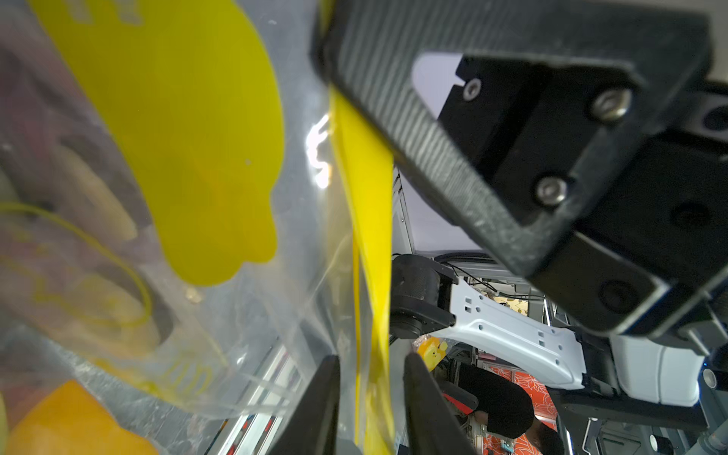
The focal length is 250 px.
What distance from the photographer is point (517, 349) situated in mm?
278

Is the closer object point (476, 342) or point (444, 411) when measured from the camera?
point (444, 411)

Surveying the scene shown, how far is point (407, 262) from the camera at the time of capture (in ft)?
0.939

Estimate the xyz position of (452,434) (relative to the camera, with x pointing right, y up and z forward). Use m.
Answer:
(0.020, -0.047, 0.062)

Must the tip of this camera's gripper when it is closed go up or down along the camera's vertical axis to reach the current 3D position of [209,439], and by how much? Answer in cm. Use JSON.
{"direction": "down", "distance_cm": 10.9}

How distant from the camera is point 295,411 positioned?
0.068 m

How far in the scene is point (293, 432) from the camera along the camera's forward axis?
0.062 meters

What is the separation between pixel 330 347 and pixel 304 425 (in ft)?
0.309

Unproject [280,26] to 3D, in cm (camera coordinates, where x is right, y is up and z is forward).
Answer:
(-1.7, 3.6, 5.0)

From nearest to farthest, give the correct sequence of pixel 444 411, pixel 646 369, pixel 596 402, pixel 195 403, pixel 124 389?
1. pixel 444 411
2. pixel 124 389
3. pixel 195 403
4. pixel 646 369
5. pixel 596 402

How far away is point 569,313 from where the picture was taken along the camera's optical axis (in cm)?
6.4

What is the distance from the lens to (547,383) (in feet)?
1.009

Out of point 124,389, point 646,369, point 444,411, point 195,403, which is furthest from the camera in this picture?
point 646,369

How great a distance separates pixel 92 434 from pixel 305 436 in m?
0.124

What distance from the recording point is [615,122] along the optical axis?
0.049 metres

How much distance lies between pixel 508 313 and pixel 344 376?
263 millimetres

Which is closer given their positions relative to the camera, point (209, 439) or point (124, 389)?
point (124, 389)

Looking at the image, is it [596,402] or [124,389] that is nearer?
[124,389]

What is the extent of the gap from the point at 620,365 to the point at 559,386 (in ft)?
0.261

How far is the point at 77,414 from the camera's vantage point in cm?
10.9

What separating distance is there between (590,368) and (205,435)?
38.6cm

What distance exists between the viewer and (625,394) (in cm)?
26.2

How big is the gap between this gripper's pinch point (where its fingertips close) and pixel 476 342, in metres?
0.229

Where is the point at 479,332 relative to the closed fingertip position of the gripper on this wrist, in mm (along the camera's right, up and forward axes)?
(119, -57, 176)

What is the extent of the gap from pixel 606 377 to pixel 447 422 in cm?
33.3

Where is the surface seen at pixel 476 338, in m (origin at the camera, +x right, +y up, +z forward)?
(0.117, -0.115, 0.274)

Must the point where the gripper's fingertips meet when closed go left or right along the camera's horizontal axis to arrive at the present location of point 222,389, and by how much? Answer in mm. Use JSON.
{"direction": "left", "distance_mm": 117}
